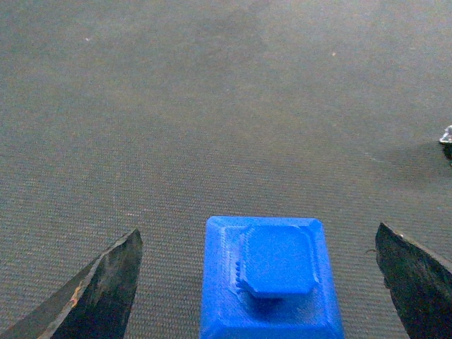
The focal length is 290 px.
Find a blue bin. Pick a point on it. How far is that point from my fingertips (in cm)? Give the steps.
Where the fingertips would meet: at (257, 241), depth ≈ 10.0 cm
Blue bin: at (269, 284), depth ≈ 7.6 cm
Forward = object depth - fingertip depth = 7.6 - 10.0 = -2.4 cm
Right of the fingertips ≈ 0.1 cm
Down from the fingertips ≈ 0.6 cm
Distance = sqrt(forward^2 + right^2 + down^2) = sqrt((-2.4)^2 + 0.1^2 + 0.6^2) = 2.5 cm
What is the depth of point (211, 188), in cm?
20.9
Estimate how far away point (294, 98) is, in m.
0.281
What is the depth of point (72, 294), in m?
0.070
